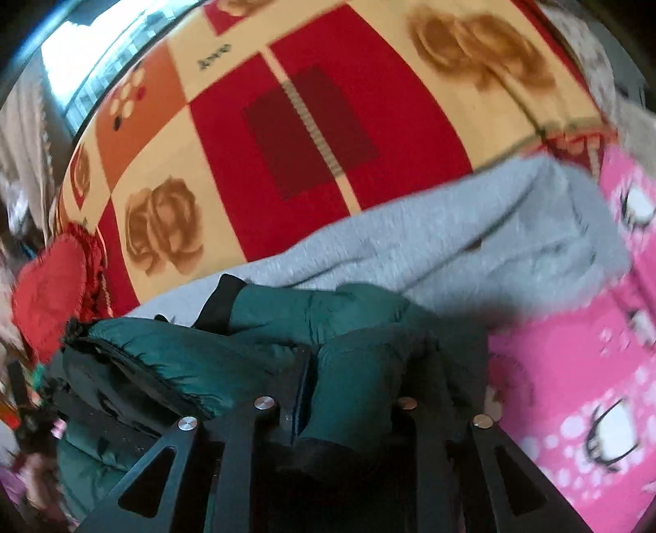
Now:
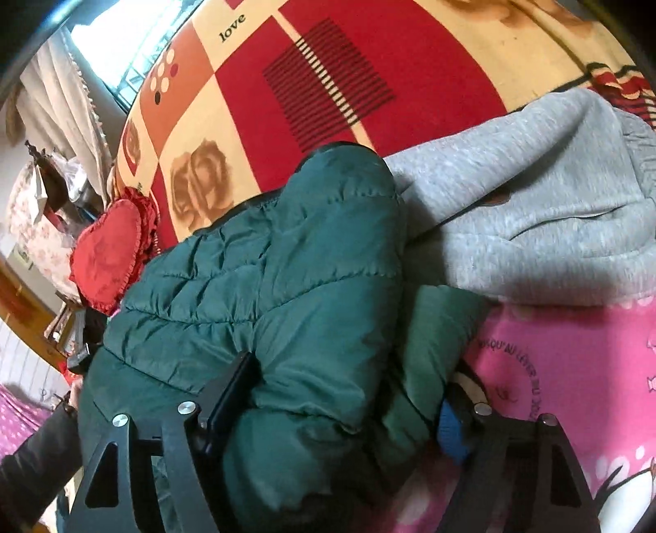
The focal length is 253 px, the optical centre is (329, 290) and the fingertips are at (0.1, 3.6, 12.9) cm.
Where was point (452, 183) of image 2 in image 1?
[444, 238]
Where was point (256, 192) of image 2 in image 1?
[231, 237]
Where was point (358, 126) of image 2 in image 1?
[343, 178]
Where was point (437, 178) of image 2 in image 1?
[432, 234]
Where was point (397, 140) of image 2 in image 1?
[379, 193]
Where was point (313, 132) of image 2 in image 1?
[295, 180]
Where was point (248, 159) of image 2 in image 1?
[223, 202]
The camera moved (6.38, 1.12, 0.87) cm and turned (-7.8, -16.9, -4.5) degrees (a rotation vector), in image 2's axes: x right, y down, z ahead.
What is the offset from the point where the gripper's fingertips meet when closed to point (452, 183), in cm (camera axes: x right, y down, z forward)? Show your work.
Match in image 1: (444, 238)
Lens distortion: large, but it mostly cancels out here
Corrected for the turn = (444, 238) rotated by (7.8, 16.9, 4.5) degrees = (566, 200)
Disparity in x = 566 − 452 = 114 px
Pixels from centre = 566 − 329 = 237 px
Depth = (focal length × move right − pixels from centre × move ahead) ÷ disparity = (253 × 6.38 − 237 × 0.87) ÷ 114 = (1614.14 − 206.19) ÷ 114 = 1407.95 ÷ 114 = 12.4 cm
Right of the camera ≈ 7.1 cm
Down from the camera ≈ -6.3 cm
From the fingertips = (right, down, depth) − fingertips = (7.1, -6.3, 12.4) − (0.1, 3.6, 12.9) = (7.0, -9.9, -0.5) cm
Is that point where the fingertips would close? no
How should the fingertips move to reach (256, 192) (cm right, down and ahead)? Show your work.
Match in image 1: (231, 237)
Lens distortion: small
Corrected for the turn = (231, 237) rotated by (7.8, 16.9, 4.5) degrees = (314, 200)
Disparity in x = 314 − 256 = 58 px
Pixels from centre = 314 − 329 = -15 px
Depth = (focal length × move right − pixels from centre × move ahead) ÷ disparity = (253 × 6.38 − (-15) × 0.87) ÷ 58 = (1614.14 − (-13.05)) ÷ 58 = 1627.19 ÷ 58 = 28.1 cm
Right of the camera ≈ -8.9 cm
Down from the camera ≈ -12.0 cm
From the fingertips = (right, down, depth) − fingertips = (-8.9, -12.0, 28.1) − (0.1, 3.6, 12.9) = (-9.0, -15.6, 15.2) cm
Is that point where the fingertips would close? no
